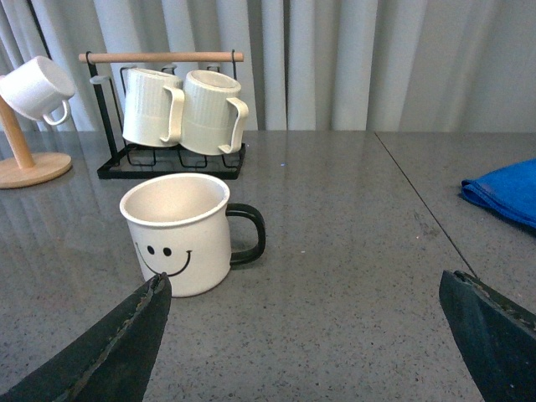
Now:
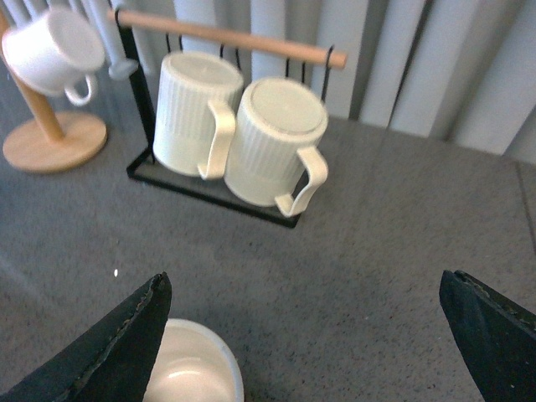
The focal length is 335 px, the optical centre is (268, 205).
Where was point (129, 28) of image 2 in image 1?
[94, 64]
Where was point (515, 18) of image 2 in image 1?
[337, 44]
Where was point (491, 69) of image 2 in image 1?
[337, 76]
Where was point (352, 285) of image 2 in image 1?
[285, 193]
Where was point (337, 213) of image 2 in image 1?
[265, 168]
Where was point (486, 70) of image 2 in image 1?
[334, 78]
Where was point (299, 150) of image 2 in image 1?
[227, 98]
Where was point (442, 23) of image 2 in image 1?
[298, 51]
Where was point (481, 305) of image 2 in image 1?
on the gripper
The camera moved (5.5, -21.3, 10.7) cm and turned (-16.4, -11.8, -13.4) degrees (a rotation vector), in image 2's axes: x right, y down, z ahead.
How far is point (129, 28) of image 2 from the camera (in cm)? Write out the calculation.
Same point in image 1: (94, 64)
Lens distortion: small
Corrected for the turn = (94, 64) rotated by (16.4, 11.8, 13.4) degrees = (201, -86)
Disparity in y = -86 − 28 = -114 px
Pixels from centre = -86 − 205 = -291 px
Depth = (focal length × move down − pixels from centre × move ahead) / disparity = (335 × (-21.3) − (-291) × 10.7) / (-114) = (-7135.5 − (-3113.7)) / (-114) = -4021.8 / (-114) = 35.3 cm
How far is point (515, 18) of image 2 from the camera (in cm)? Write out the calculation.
Same point in image 1: (337, 44)
Lens distortion: small
Corrected for the turn = (337, 44) rotated by (16.4, 11.8, 13.4) degrees = (499, -82)
Disparity in y = -82 − 18 = -100 px
Pixels from centre = -82 − 205 = -287 px
Depth = (focal length × move down − pixels from centre × move ahead) / disparity = (335 × (-21.3) − (-287) × 10.7) / (-100) = (-7135.5 − (-3070.9)) / (-100) = -4064.6 / (-100) = 40.6 cm
